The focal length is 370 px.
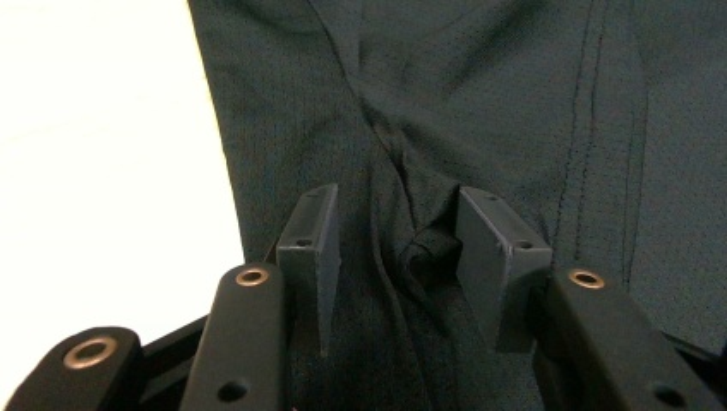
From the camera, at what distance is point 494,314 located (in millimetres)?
78

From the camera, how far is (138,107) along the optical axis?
0.430 ft

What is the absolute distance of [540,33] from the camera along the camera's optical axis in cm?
15.0

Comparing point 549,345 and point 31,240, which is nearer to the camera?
point 549,345

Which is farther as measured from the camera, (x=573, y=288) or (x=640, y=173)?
(x=640, y=173)

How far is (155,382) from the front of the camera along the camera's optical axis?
60mm

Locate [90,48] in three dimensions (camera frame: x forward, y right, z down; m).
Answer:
(0.142, -0.105, -0.060)

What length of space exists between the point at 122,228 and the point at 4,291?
33 millimetres

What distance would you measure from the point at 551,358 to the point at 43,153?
0.156 meters

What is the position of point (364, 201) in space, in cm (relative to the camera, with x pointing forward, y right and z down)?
(10.3, 0.0, -0.1)

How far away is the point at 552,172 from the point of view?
117 mm

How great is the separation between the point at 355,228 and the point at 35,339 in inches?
3.56

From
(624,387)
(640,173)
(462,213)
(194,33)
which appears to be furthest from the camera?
(194,33)

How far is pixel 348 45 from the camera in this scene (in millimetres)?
135

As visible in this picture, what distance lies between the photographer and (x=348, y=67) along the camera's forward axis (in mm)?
130

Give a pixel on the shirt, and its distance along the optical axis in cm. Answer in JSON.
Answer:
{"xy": [479, 84], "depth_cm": 13.4}

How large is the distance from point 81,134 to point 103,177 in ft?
0.067

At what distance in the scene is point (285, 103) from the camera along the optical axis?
4.63 inches
